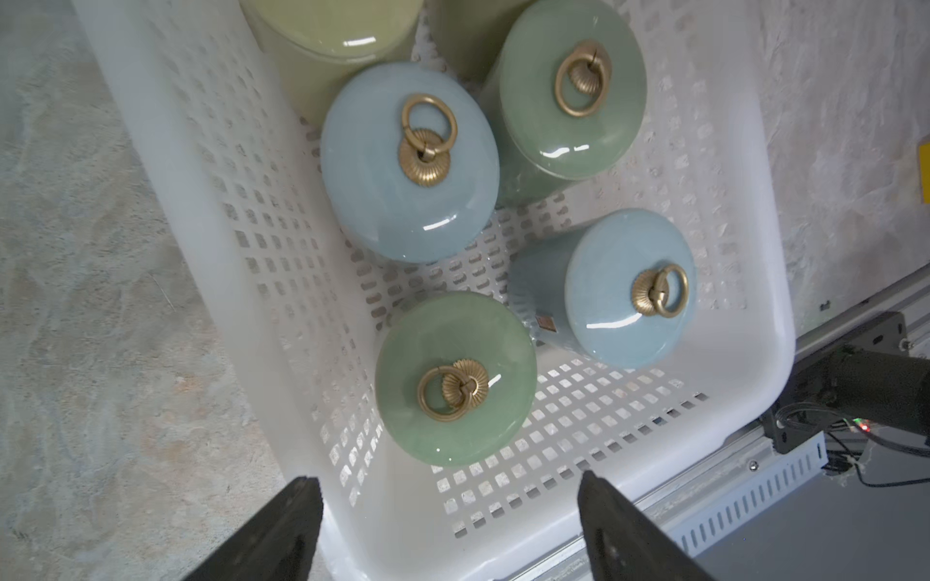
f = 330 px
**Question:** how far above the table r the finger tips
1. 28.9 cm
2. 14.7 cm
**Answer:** 2. 14.7 cm

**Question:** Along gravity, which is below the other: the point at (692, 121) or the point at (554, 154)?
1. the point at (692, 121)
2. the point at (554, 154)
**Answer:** 1. the point at (692, 121)

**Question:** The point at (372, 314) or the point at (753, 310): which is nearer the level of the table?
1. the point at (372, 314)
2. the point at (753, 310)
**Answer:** 1. the point at (372, 314)

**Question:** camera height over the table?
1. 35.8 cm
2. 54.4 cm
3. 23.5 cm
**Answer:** 3. 23.5 cm

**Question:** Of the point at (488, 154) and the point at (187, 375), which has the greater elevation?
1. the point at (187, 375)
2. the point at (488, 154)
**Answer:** 2. the point at (488, 154)

